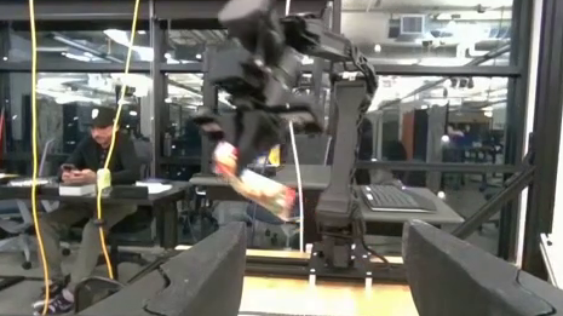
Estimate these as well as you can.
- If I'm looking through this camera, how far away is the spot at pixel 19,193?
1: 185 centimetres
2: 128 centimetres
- 1
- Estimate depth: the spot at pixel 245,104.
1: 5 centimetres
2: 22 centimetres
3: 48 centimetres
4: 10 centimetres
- 3
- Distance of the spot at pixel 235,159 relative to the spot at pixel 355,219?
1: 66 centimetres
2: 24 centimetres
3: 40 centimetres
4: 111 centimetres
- 3
